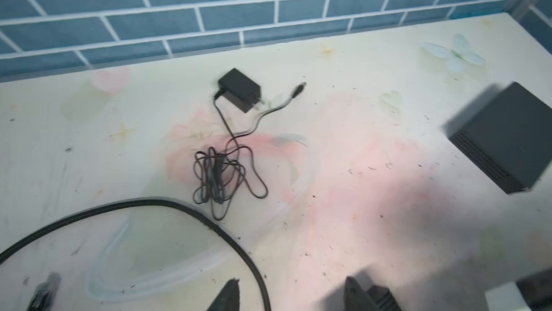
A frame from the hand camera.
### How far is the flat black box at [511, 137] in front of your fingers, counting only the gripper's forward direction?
21.2 cm.

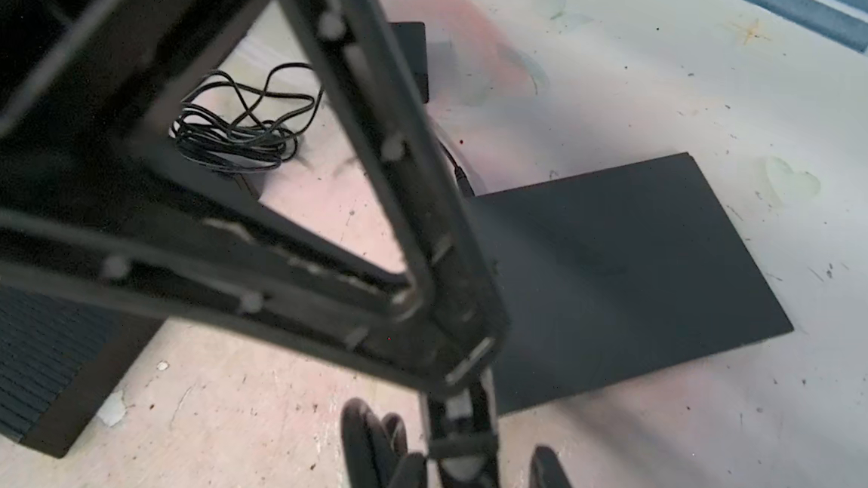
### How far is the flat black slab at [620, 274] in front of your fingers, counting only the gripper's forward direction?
16.4 cm.

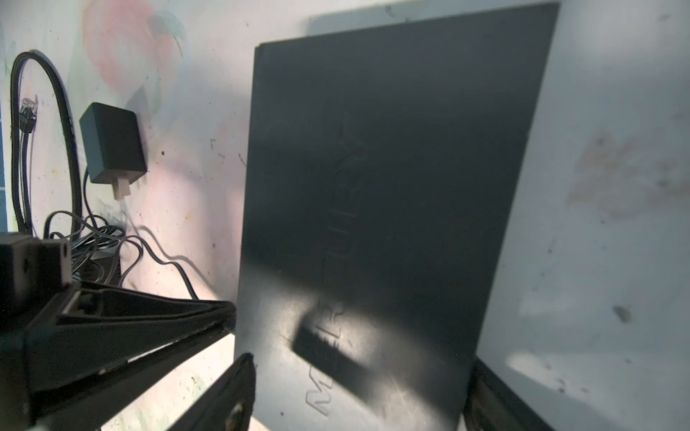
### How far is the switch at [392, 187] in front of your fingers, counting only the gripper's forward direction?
1.5 cm.

